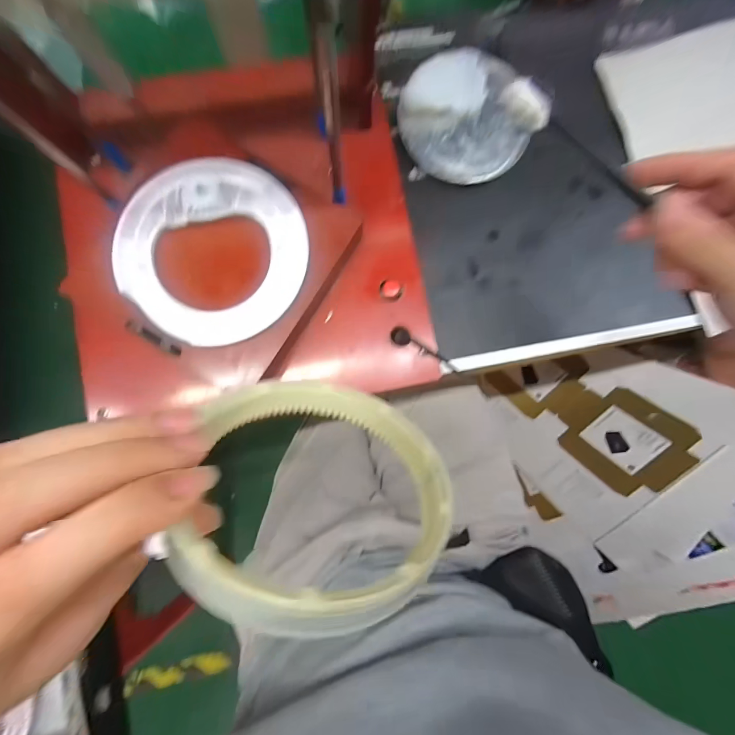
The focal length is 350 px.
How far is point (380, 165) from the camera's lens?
0.968ft

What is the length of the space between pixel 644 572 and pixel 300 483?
596 mm

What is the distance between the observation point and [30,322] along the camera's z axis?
1.191 ft

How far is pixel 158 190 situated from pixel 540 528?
2.787 feet

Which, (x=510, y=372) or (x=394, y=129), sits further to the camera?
(x=510, y=372)

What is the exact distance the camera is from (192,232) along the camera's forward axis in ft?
0.857

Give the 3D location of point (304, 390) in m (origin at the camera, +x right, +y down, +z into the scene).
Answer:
(-0.038, 0.014, 0.208)

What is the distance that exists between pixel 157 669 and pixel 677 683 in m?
1.196

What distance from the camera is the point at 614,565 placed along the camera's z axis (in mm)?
605

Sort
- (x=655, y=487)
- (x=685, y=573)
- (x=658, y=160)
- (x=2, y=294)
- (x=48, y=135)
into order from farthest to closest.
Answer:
1. (x=655, y=487)
2. (x=685, y=573)
3. (x=2, y=294)
4. (x=48, y=135)
5. (x=658, y=160)

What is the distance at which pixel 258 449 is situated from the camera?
109.1 centimetres

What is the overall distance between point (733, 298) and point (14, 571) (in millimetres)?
329

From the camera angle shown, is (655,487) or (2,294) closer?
(2,294)

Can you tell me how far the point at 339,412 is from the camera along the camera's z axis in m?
0.213

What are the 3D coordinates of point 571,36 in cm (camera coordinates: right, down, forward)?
(21.5, -34.9, 36.0)

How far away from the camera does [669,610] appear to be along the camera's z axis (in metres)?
0.514

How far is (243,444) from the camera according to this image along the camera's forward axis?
107.0 cm

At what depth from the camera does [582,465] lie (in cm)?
75.7

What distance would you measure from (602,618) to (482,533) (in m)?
0.358

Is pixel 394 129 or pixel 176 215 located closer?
pixel 176 215

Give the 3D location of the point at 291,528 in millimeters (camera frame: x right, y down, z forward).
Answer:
(-90, 192, 414)

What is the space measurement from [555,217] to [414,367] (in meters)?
0.219

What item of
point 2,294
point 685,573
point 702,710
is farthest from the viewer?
point 685,573
